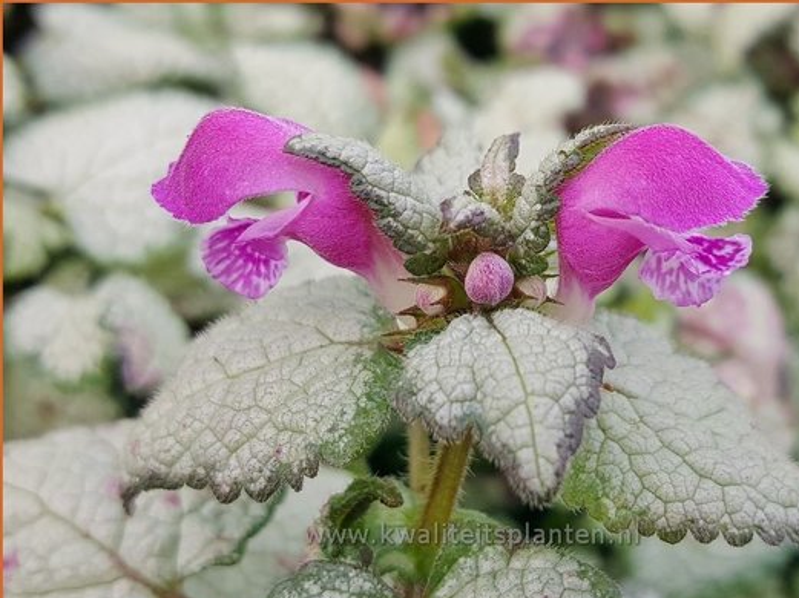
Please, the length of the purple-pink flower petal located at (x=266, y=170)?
2.1 cm.
